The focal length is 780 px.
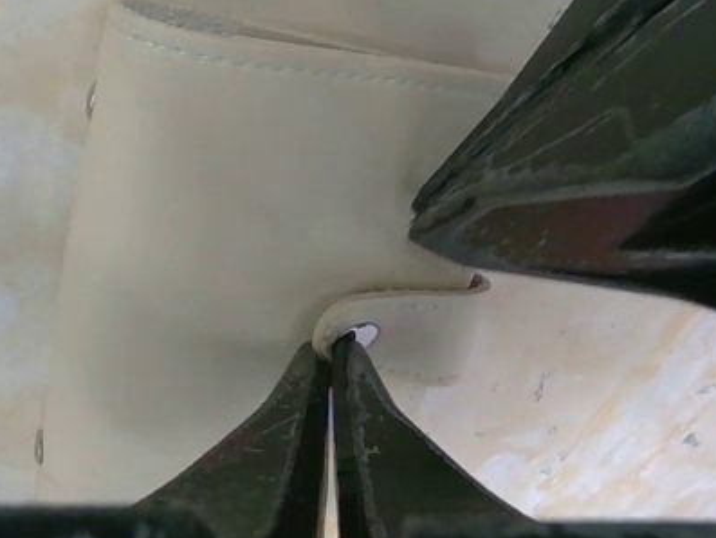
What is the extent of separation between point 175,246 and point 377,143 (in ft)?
0.13

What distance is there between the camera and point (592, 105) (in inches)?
3.28

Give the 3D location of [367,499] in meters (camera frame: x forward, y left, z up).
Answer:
(0.076, -0.001, -0.022)

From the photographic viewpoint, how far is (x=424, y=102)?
0.14 m

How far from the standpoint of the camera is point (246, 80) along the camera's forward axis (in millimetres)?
126

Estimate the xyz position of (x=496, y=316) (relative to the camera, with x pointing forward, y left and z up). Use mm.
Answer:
(187, -33, -11)

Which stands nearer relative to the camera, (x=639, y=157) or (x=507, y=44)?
(x=639, y=157)

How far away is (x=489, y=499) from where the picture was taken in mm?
78

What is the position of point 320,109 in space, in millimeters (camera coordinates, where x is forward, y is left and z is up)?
(134, 7, 28)

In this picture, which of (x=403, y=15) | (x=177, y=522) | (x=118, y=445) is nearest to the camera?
(x=177, y=522)

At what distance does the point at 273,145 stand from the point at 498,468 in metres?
0.13

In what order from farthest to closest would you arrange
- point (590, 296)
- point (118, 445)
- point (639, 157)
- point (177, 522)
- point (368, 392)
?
1. point (590, 296)
2. point (118, 445)
3. point (368, 392)
4. point (639, 157)
5. point (177, 522)

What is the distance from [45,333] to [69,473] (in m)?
0.04

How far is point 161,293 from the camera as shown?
0.14 meters

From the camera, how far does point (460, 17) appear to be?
136 mm

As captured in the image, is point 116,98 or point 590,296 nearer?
point 116,98

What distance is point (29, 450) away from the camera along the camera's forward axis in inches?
6.33

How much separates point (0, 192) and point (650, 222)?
0.10 meters

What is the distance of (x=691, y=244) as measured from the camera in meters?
0.10

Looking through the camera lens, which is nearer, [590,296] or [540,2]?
[540,2]

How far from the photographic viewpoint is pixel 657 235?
0.328 feet

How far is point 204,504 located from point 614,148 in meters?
0.05

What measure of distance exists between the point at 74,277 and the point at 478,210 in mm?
74
